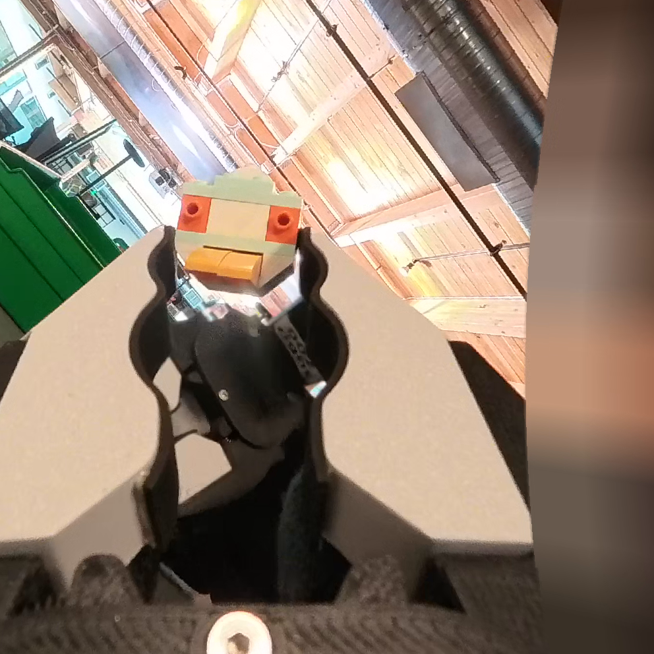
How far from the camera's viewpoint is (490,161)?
2.856 metres

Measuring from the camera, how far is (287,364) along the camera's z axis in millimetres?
299

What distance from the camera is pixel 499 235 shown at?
15.103 ft

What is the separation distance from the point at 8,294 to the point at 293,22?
16.105 feet

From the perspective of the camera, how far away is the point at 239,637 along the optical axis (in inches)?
2.12

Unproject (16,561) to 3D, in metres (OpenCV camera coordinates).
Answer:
(-0.036, 0.027, 0.058)

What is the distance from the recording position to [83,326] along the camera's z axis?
0.091m

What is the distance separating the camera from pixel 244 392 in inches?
10.84

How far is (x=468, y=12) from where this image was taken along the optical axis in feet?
7.931

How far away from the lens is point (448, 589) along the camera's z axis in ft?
0.218

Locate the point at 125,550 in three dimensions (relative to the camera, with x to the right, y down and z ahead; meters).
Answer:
(-0.027, 0.029, 0.070)

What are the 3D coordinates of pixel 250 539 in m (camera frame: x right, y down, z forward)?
(-0.045, 0.116, 0.301)

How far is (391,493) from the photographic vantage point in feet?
0.237
